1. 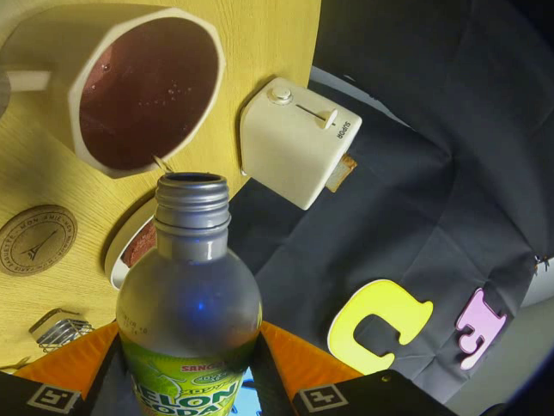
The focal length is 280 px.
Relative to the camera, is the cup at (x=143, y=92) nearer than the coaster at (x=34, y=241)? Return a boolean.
true
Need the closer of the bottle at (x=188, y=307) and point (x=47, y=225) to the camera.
the bottle at (x=188, y=307)
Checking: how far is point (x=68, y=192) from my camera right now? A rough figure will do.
20 centimeters
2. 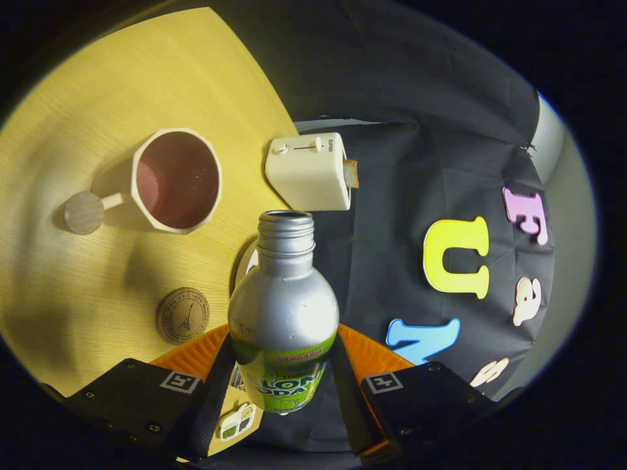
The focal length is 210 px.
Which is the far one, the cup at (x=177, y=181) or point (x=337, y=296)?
point (x=337, y=296)
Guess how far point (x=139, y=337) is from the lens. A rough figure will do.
15 centimeters
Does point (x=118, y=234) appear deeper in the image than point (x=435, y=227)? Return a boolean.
false
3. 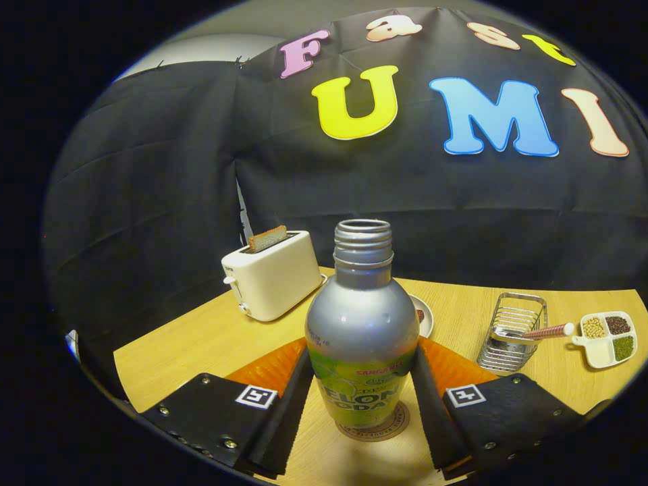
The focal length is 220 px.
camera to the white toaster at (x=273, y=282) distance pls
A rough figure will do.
46 centimeters
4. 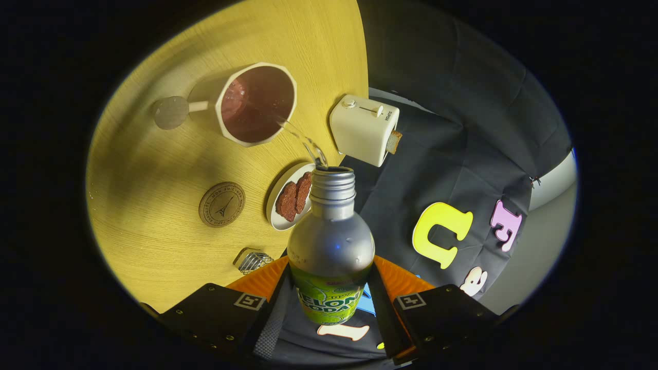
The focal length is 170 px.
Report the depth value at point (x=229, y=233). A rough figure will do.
28 centimeters
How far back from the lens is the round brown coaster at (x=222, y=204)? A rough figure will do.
24 centimeters
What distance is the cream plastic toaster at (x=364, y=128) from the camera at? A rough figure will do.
38 centimeters
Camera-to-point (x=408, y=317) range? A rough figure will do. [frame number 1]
75 centimeters
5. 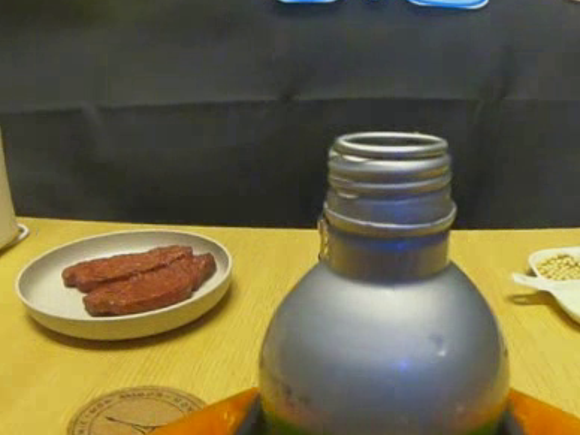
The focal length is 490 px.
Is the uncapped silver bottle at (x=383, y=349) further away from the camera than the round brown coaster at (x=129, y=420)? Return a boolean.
false
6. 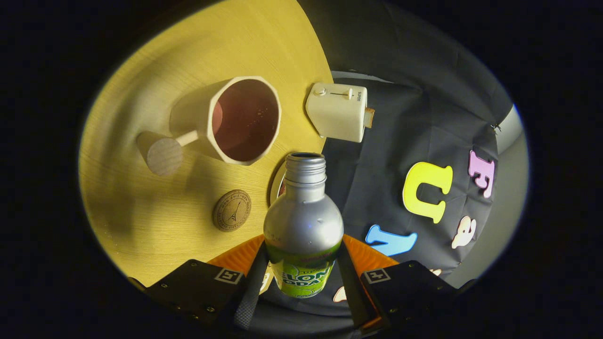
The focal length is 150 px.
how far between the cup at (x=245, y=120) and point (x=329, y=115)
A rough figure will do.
28 centimeters
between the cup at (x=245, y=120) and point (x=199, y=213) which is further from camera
point (x=199, y=213)
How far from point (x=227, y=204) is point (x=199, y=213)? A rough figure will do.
6 centimeters
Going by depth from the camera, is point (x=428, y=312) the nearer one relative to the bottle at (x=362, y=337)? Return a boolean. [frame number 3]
false
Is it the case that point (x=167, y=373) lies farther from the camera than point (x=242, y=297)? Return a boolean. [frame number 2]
false
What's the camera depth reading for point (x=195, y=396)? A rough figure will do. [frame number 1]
10 centimeters
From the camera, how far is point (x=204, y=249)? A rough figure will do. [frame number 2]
27 centimeters
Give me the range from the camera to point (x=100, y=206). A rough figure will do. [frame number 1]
25 centimeters
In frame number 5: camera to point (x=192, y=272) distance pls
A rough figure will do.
41 centimeters
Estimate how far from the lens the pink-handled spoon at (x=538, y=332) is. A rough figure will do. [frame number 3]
11 centimeters
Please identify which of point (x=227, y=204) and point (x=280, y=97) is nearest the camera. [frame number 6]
point (x=227, y=204)
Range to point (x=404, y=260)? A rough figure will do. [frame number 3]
63 centimeters
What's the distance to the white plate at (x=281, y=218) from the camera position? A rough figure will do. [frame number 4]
41 centimeters
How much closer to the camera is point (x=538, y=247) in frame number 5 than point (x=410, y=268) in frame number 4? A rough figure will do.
13 centimeters
